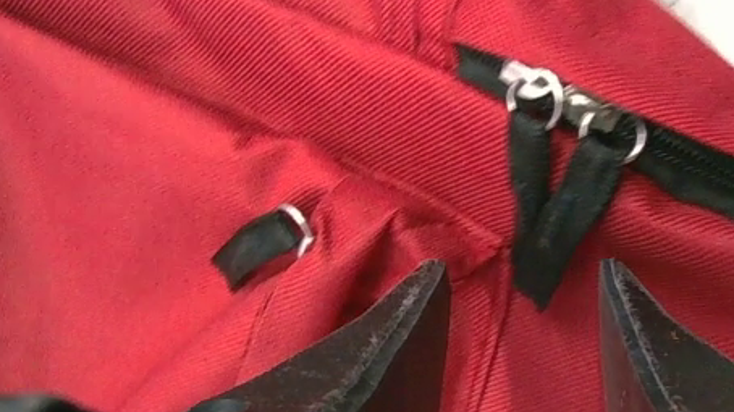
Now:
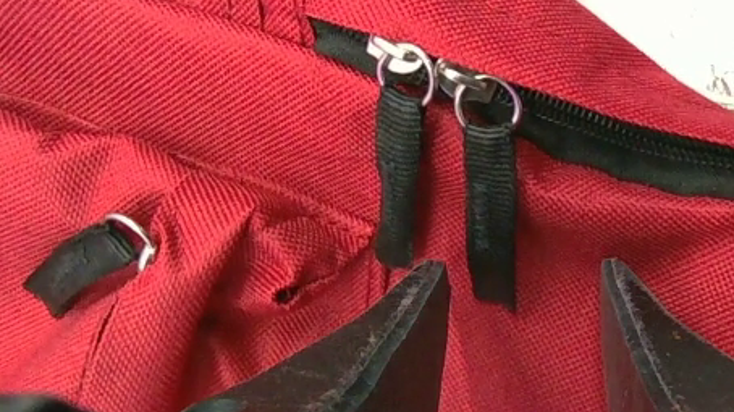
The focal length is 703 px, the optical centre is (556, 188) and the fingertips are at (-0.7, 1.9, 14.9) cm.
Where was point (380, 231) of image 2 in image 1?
[509, 245]
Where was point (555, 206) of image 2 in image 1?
[669, 238]
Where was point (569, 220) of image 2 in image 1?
[682, 255]
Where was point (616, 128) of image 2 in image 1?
[729, 164]
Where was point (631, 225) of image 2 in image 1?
out of view
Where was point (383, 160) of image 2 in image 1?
[516, 179]
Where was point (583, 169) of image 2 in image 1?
[701, 209]
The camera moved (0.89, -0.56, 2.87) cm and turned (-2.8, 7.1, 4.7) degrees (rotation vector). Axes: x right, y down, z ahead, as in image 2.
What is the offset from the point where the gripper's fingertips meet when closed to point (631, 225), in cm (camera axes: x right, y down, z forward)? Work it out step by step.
Same point in image 1: out of view, so can't triangulate
Depth ≈ 14.6 cm
Right of the camera = (x - centre x) × depth / focal length = (631 - 556) × 14.6 / 703 = 1.6 cm
Down from the camera = (y - centre y) × depth / focal length = (225 - 188) × 14.6 / 703 = 0.8 cm
Offset = (right, down, depth) - fingertips = (1.6, 0.8, 14.6) - (-0.7, 1.9, 14.9) = (2.3, -1.1, -0.3) cm
Is that point where the fingertips would close? maybe
